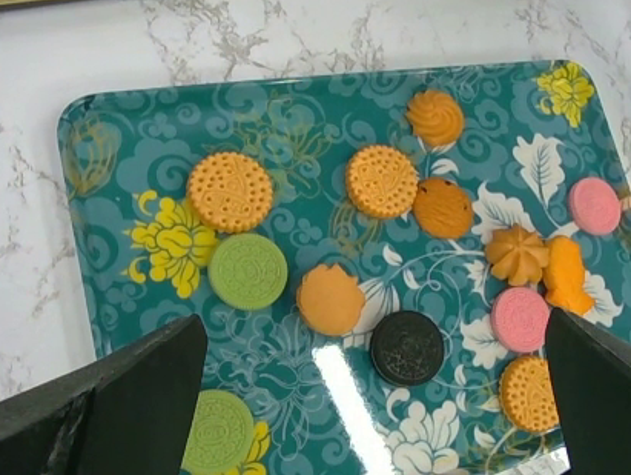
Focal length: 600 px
The depth at pixel (619, 409) is 0.10 m.
The depth at pixel (134, 195) is 0.35 m.
The depth at pixel (601, 366) is 0.11 m.
The depth at pixel (198, 14) is 0.39 m.
